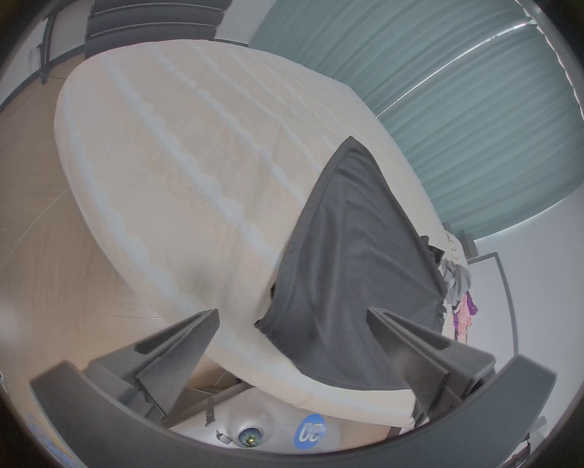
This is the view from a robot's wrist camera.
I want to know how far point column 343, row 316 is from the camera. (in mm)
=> About 158 mm
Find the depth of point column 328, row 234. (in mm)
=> About 184 mm
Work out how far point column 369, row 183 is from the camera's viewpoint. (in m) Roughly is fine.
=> About 0.31 m
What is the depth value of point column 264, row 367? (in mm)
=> About 111 mm
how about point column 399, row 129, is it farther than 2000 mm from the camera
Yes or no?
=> No
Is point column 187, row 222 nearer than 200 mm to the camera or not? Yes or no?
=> Yes
